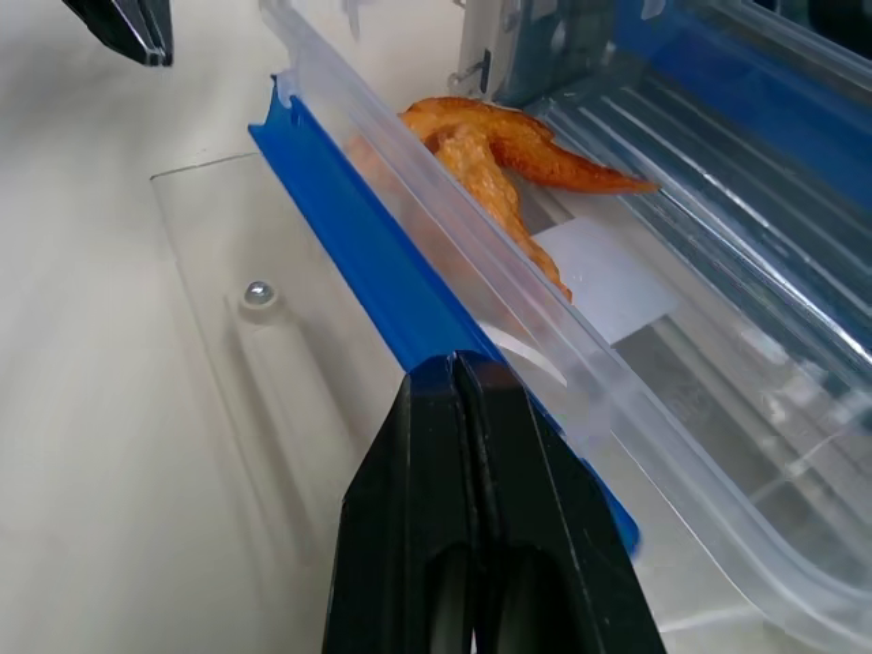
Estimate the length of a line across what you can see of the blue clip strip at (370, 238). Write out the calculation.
True size ~ 1.8 cm
Edge pixels: (337, 265), (394, 220)
Size in the image = sqrt((394 - 337)**2 + (265 - 220)**2) = 73 px
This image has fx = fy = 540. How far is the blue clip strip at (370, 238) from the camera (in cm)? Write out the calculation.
Distance = focal length * true size / size in the image = 540 * 1.8 / 73 = 13.3 cm
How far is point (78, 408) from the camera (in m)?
0.174
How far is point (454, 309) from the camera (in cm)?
11.9
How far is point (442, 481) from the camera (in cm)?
6.2
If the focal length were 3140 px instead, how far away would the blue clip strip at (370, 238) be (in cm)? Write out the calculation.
Distance = focal length * true size / size in the image = 3140 * 1.8 / 73 = 77.4 cm
